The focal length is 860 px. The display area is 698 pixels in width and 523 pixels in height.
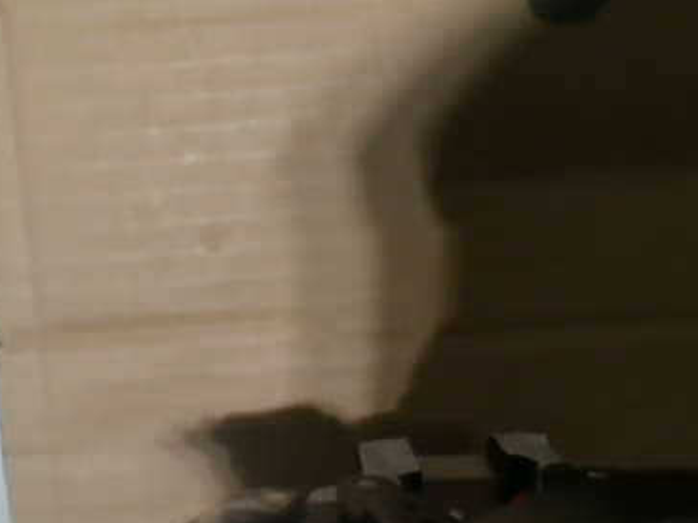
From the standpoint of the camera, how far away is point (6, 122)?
219 millimetres

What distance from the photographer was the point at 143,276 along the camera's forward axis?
0.225m

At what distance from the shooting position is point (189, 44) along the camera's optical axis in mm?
219

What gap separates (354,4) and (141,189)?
0.237ft

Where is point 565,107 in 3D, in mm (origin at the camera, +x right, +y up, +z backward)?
(55, 39, -225)

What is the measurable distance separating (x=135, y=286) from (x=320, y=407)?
5.9 centimetres

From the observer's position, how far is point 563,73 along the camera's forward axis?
0.734ft

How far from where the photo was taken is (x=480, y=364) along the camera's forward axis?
0.758 feet

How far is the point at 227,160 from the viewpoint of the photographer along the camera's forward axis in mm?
223

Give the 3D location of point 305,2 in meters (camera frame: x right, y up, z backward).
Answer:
(-0.011, 0.066, -0.220)

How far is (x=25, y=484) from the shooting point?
22.9 cm

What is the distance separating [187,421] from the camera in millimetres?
229

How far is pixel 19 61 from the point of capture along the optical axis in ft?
0.715

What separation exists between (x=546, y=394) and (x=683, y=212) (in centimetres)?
5.9

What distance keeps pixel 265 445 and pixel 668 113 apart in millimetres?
136

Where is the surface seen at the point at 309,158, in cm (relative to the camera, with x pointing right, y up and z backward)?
(-1.0, 2.7, -22.4)

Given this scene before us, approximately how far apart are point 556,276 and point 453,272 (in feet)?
0.088

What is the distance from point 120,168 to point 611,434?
0.148m
